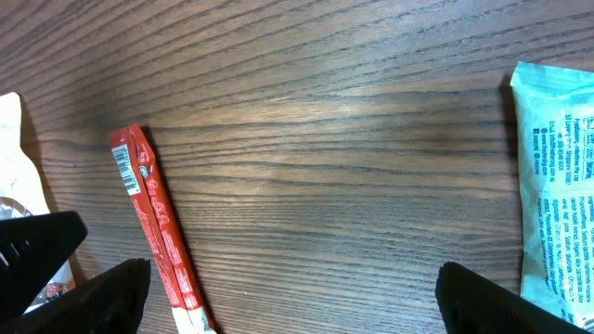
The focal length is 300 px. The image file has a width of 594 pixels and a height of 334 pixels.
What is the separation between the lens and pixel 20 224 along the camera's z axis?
13.2 centimetres

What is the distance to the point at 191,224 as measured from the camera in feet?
0.64

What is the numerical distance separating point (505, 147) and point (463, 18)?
0.06 metres

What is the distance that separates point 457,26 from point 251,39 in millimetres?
95

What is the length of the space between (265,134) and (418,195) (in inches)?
3.27

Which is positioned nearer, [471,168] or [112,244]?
[471,168]

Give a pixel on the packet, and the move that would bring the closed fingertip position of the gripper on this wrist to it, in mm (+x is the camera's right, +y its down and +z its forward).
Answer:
(557,186), offset (93, -28, 11)

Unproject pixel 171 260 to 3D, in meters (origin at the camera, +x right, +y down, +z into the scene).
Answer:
(-0.080, 0.062, 0.195)

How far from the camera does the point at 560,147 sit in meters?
0.10

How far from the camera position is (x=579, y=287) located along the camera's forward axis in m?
0.11

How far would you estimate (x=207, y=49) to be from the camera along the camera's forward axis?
165 millimetres

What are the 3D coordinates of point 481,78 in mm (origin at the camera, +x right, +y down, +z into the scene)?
(78, -36, 124)

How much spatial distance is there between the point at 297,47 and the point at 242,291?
0.492 ft

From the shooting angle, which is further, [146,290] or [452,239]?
[452,239]

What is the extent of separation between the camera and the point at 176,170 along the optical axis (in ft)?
0.62

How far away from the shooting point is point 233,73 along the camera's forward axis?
0.16 m

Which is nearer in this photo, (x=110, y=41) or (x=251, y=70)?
(x=251, y=70)

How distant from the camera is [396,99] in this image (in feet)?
0.45
